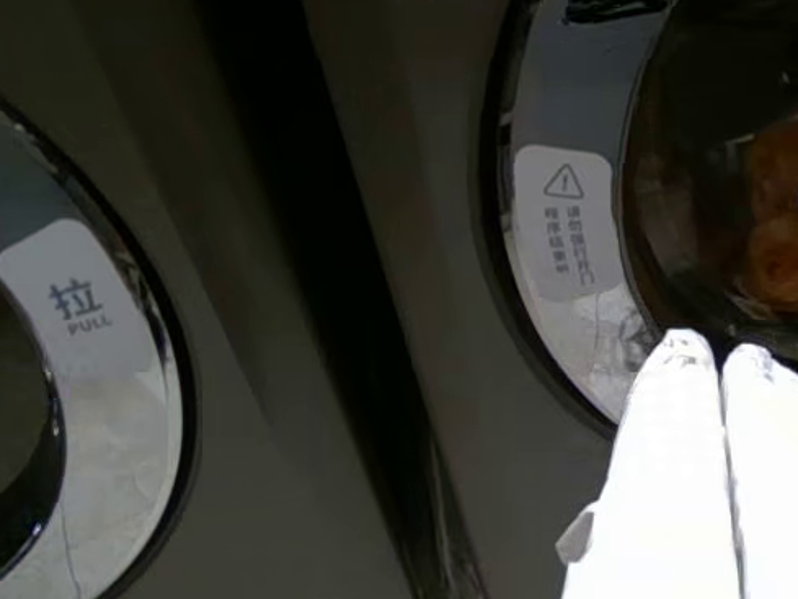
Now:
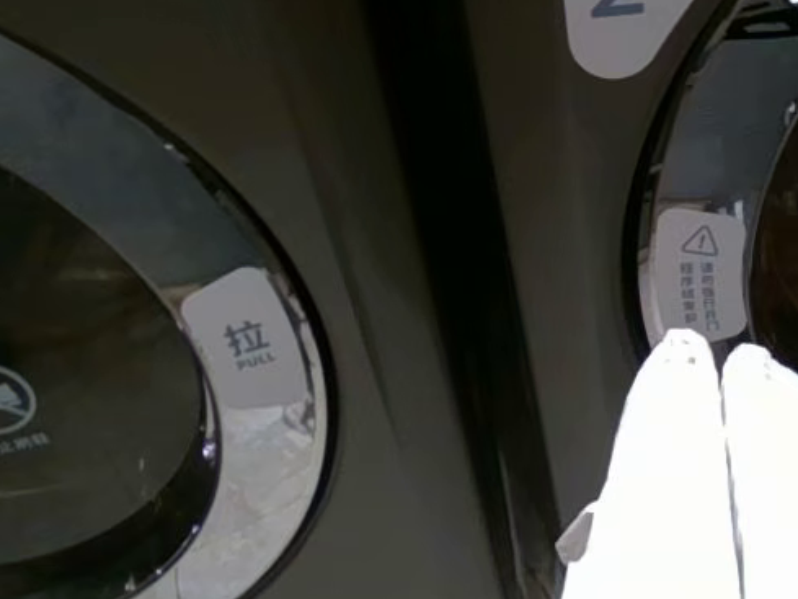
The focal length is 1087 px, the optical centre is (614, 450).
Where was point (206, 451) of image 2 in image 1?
[53, 427]
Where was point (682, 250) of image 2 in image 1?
[545, 193]
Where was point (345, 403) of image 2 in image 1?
[198, 371]
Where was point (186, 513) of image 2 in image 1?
[39, 496]
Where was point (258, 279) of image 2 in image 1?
[80, 232]
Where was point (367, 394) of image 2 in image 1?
[224, 361]
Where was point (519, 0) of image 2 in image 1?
out of view
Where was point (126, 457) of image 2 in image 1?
out of view
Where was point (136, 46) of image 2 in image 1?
out of view
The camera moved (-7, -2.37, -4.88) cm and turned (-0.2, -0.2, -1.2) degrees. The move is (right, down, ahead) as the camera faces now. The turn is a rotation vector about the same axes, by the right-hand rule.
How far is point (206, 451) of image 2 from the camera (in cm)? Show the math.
Match in image 1: (53, 427)
Lens distortion: small
Without the rotation = (53, 427) rotated by (0.2, 0.2, 1.2) degrees = (58, 412)
Shift in x = 58 - 206 = -148 px
Pixels from centre = 58 - 614 = -556 px
Depth = (focal length * move right - pixels from centre * move ahead) / shift = (1087 * (-7) - (-556) * (-4.88)) / (-148) = (-7609 - 2713.28) / (-148) = -10322.28 / (-148) = 69.7 cm
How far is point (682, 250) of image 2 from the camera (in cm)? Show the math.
Match in image 1: (545, 193)
Lens distortion: small
Without the rotation = (545, 193) rotated by (0.2, 0.2, 1.2) degrees = (554, 188)
Shift in x = 554 - 682 = -128 px
Pixels from centre = 554 - 614 = -60 px
Depth = (focal length * move right - pixels from centre * move ahead) / shift = (1087 * (-7) - (-60) * (-4.88)) / (-128) = (-7609 - 292.8) / (-128) = -7901.8 / (-128) = 61.7 cm
